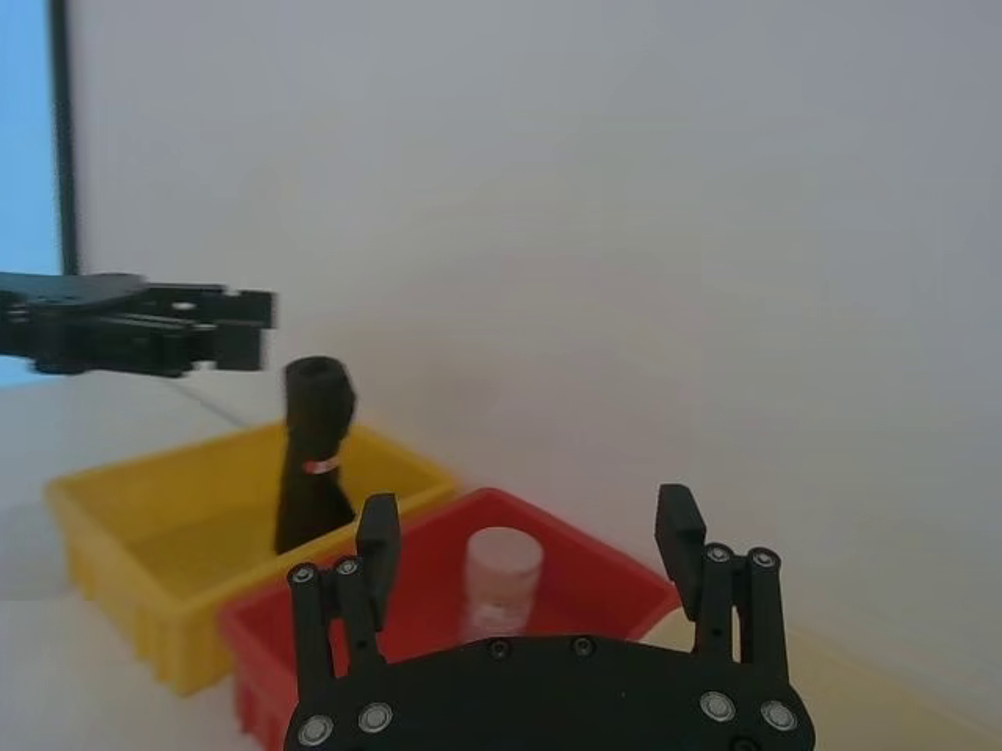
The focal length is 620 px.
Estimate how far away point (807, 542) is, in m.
0.39
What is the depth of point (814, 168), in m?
0.34
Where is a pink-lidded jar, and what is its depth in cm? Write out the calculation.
Pixel: (503, 554)
Opposite edges: (466, 583), (536, 586)
Apparent size = √((536 - 466)² + (586 - 583)²) = 70 px
Physical size ≈ 4.6 cm
Depth = focal length × physical size / apparent size = 620 × 4.6 / 70 = 40.7 cm
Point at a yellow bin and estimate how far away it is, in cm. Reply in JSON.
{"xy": [168, 531], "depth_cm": 48.7}
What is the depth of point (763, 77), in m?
0.35
